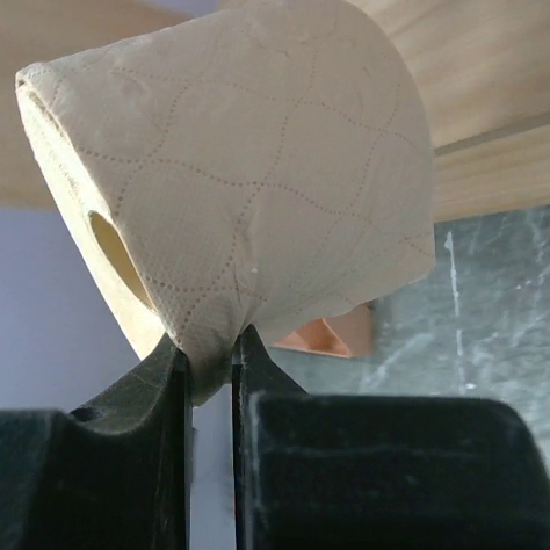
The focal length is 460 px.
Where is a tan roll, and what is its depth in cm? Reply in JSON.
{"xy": [236, 156], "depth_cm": 12.5}
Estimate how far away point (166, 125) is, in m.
0.121
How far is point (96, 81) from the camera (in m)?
0.122
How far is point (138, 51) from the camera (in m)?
0.130
